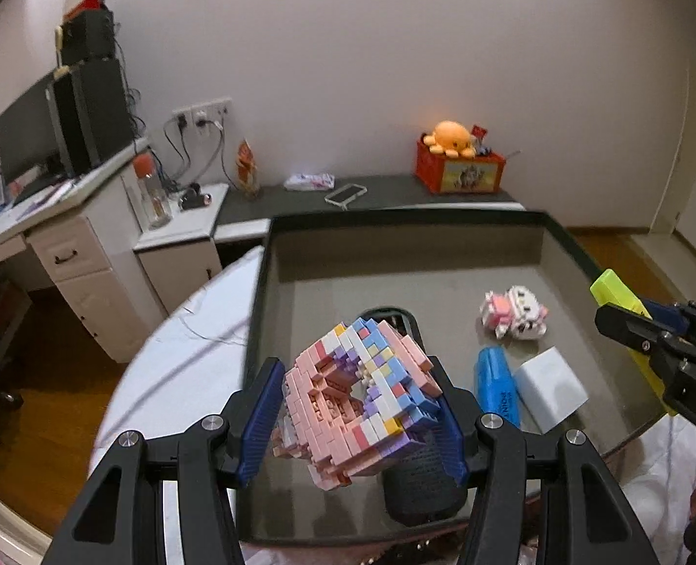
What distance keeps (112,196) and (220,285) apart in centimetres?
78.4

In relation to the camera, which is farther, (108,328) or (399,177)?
(399,177)

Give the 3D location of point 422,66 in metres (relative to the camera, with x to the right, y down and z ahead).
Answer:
(0.290, -0.847, 0.928)

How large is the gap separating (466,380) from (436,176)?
102.2 centimetres

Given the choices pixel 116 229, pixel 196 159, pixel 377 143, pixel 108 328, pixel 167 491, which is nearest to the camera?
pixel 167 491

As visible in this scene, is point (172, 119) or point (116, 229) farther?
point (172, 119)

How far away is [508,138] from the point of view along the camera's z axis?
3.874 ft

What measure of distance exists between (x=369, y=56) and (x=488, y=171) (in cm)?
64.3

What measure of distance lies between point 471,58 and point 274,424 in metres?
1.379

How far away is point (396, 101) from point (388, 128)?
0.123 meters

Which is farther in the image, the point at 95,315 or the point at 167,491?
the point at 95,315

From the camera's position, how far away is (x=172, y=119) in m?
0.882

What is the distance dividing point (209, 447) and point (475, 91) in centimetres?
140.7

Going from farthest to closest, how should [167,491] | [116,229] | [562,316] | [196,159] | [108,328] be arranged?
[196,159]
[108,328]
[116,229]
[562,316]
[167,491]

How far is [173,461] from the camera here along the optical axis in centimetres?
6.1

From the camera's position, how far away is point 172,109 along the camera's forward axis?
86.2cm

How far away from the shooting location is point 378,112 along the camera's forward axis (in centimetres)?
104.6

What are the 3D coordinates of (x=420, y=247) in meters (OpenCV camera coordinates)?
(0.067, -0.032, 0.270)

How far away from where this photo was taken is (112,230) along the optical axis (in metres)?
0.692

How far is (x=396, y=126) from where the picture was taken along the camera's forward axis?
3.590ft

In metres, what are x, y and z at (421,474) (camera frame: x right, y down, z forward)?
(0.039, 0.102, 0.132)

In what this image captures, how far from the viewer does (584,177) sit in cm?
137.1

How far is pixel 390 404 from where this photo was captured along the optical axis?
8.4 cm
